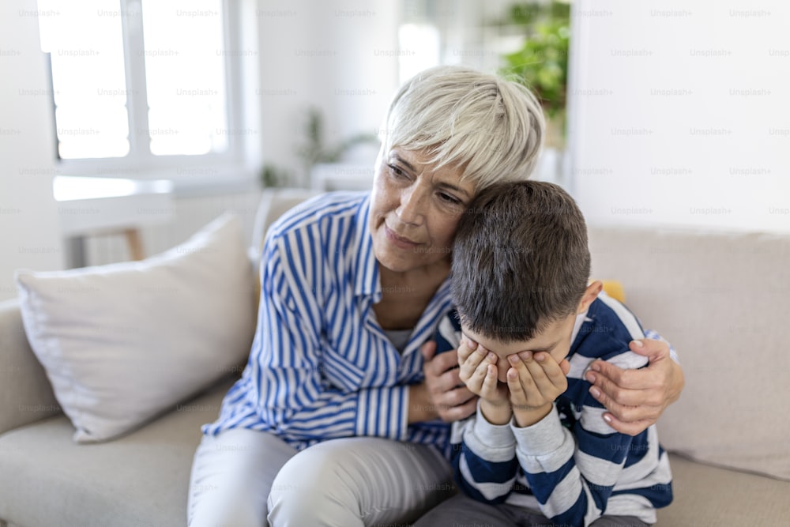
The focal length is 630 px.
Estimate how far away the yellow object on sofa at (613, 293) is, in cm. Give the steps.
Edges: (603, 291), (624, 291)
Real size ≈ 4.4 cm
Size in the image = 624 − 603 = 21 px
Distance = focal length × real size ÷ size in the image = 630 × 4.4 ÷ 21 = 132.0 cm
